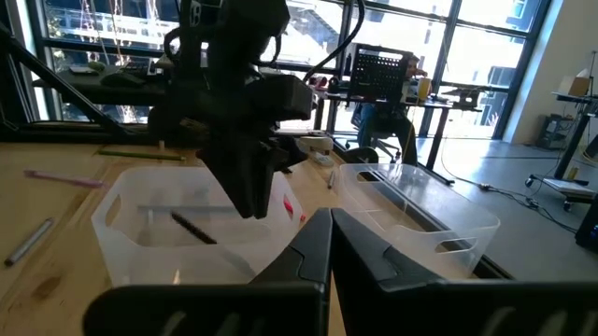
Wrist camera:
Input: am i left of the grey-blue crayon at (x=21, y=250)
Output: No
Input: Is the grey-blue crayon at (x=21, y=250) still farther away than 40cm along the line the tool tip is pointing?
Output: No
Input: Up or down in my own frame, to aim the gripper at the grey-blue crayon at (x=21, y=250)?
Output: Down
